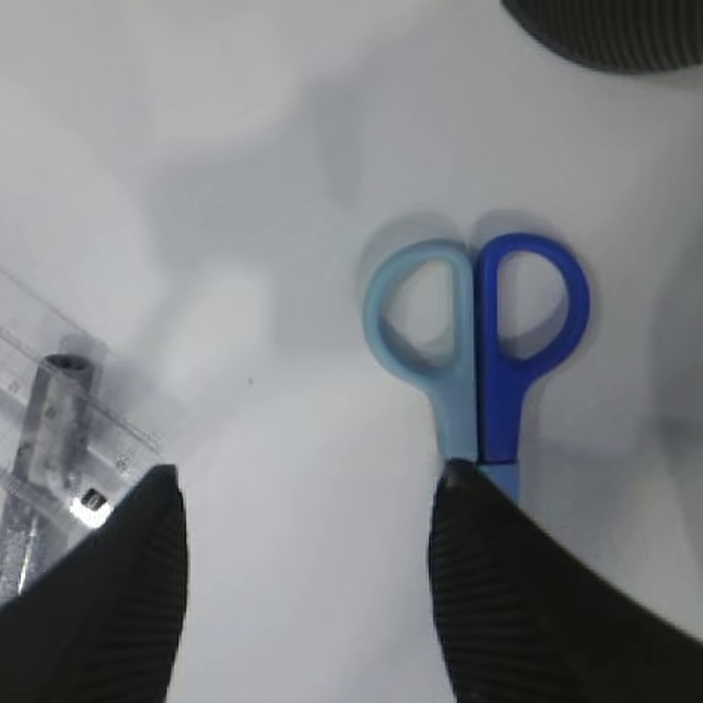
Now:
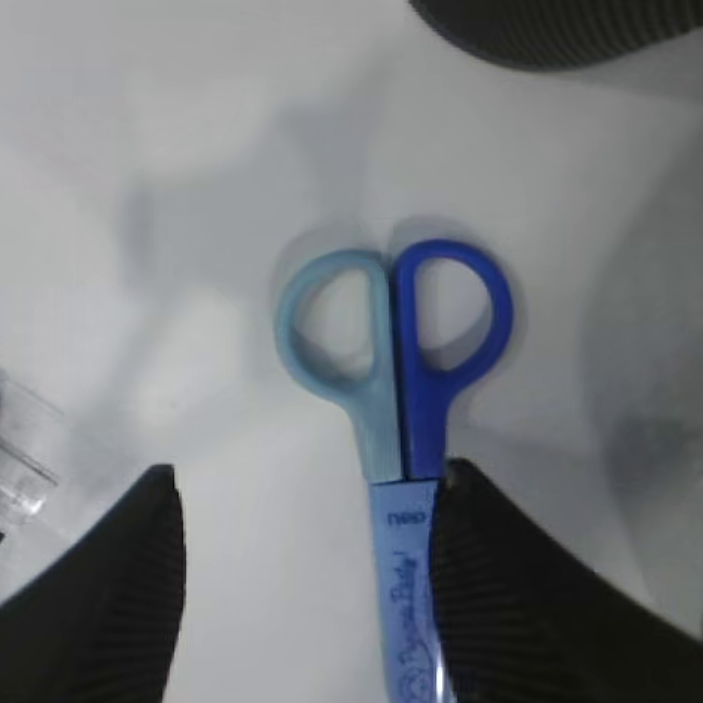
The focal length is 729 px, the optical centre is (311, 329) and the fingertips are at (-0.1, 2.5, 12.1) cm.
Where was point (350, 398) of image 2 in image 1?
[431, 382]
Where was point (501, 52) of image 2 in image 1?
[589, 55]
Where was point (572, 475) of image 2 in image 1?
[636, 466]
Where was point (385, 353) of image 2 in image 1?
[466, 342]
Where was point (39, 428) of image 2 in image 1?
[139, 396]
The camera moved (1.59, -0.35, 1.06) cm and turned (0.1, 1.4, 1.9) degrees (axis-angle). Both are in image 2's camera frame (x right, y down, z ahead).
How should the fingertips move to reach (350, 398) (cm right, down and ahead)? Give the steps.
In image 1: (431, 382)
Lens distortion: small
Without the rotation = (431, 382) rotated by (-0.1, -1.4, -1.9) degrees = (414, 379)
Parallax in x = 414 − 350 = 64 px
Pixels from centre = 414 − 311 = 103 px
Depth = (focal length × move right − pixels from centre × move ahead) / parallax = (729 × 1.59 − 103 × 1.06) / 64 = (1159.11 − 109.18) / 64 = 1049.93 / 64 = 16.4 cm
Right of the camera = (x − centre x) × depth / focal length = (350 − 311) × 16.4 / 729 = 0.9 cm
Down from the camera = (y − centre y) × depth / focal length = (398 − 329) × 16.4 / 729 = 1.6 cm
From the fingertips = (right, down, depth) − fingertips = (0.9, 1.6, 16.4) − (-0.1, 2.5, 12.1) = (1.0, -0.9, 4.3) cm
Would the fingertips close on that exact spot? no
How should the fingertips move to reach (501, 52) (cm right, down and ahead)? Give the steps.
In image 1: (589, 55)
Lens distortion: small
Without the rotation = (589, 55) rotated by (-0.1, -1.4, -1.9) degrees = (560, 50)
Parallax in x = 560 − 501 = 59 px
Pixels from centre = 560 − 311 = 249 px
Depth = (focal length × move right − pixels from centre × move ahead) / parallax = (729 × 1.59 − 249 × 1.06) / 59 = (1159.11 − 263.94) / 59 = 895.17 / 59 = 15.2 cm
Right of the camera = (x − centre x) × depth / focal length = (501 − 311) × 15.2 / 729 = 4.0 cm
Down from the camera = (y − centre y) × depth / focal length = (52 − 329) × 15.2 / 729 = -5.8 cm
From the fingertips = (right, down, depth) − fingertips = (4.0, -5.8, 15.2) − (-0.1, 2.5, 12.1) = (4.1, -8.3, 3.1) cm
Would the fingertips close on that exact spot? no
